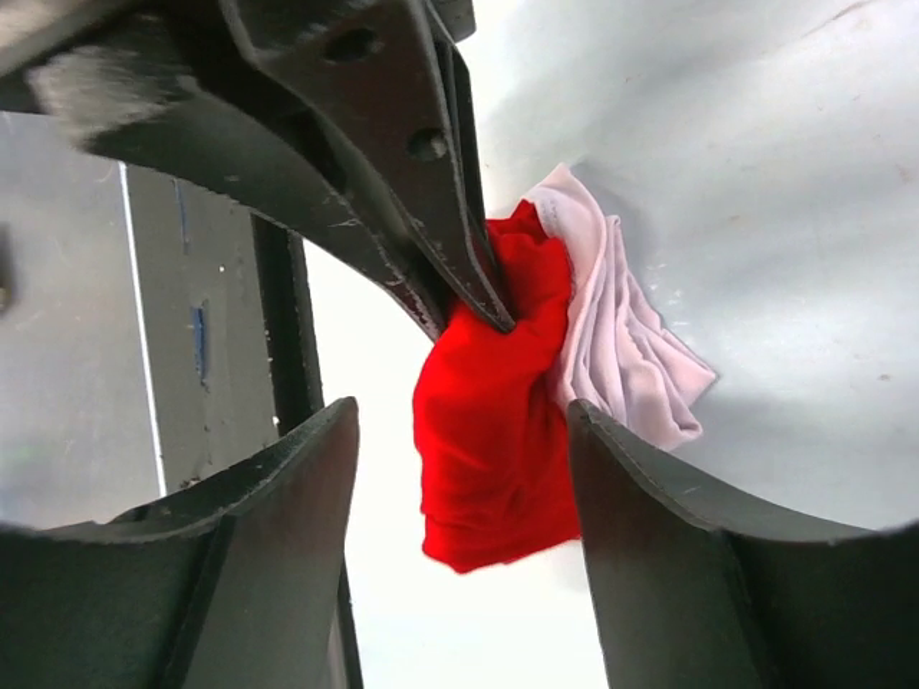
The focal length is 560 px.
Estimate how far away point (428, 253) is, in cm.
13.4
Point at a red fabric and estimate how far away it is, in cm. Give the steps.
Pixel: (490, 422)
Opposite edges: (416, 390), (549, 385)
Size in pixels = √((549 - 416)² + (390 - 385)²) = 133 px
Physical size ≈ 4.1 cm
Distance = focal length × physical size / size in pixels = 560 × 4.1 / 133 = 17.3 cm
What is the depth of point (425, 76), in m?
0.089
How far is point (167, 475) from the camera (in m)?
0.351
